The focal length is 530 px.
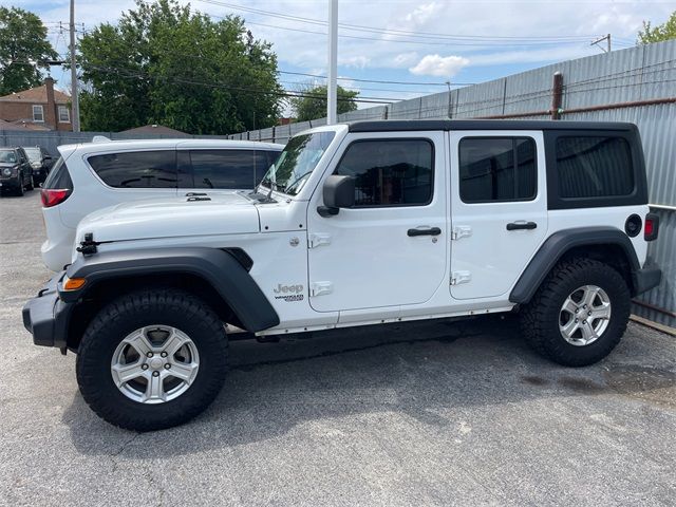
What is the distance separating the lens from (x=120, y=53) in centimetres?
4125

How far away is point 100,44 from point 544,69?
42054 mm

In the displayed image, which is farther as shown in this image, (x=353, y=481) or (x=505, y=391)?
(x=505, y=391)

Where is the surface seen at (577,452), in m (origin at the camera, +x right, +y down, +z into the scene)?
(1.47, 1.23, 3.25)

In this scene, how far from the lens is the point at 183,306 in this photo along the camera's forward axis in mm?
3418

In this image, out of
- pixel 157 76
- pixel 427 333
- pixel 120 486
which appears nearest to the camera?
pixel 120 486

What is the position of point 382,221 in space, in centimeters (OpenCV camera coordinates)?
(33, -24, 385)

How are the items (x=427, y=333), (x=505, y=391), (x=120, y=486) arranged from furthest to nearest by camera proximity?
(x=427, y=333) → (x=505, y=391) → (x=120, y=486)

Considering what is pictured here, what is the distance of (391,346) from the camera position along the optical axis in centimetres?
494

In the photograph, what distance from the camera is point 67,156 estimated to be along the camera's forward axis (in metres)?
6.04

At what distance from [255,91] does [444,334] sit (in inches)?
1528

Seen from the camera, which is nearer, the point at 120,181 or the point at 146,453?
the point at 146,453

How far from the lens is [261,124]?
141 ft

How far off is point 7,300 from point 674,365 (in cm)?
714

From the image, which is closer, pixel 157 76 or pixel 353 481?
pixel 353 481

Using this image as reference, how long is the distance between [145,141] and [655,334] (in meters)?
6.15

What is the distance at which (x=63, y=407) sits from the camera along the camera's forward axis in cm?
377

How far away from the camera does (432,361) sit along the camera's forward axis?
15.2 feet

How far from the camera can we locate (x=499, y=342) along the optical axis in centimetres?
509

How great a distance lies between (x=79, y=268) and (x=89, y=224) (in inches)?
18.4

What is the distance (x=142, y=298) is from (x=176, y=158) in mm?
3516

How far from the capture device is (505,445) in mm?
3320

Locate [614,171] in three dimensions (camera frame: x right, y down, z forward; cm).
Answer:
(239, -71, 457)
